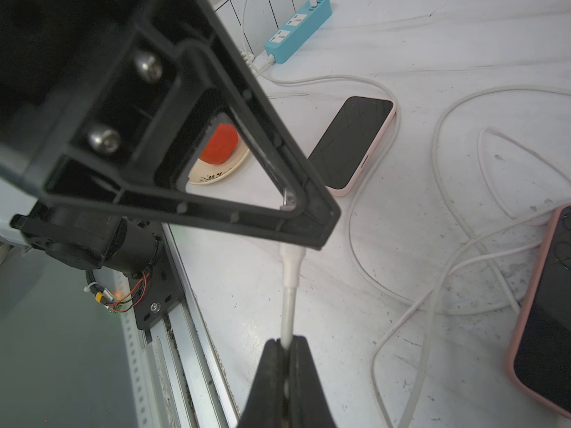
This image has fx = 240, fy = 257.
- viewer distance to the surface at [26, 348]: 0.38 m
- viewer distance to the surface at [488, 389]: 0.18 m
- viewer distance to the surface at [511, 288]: 0.20 m
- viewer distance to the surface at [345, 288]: 0.25 m
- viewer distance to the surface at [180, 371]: 0.28 m
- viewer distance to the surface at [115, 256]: 0.30 m
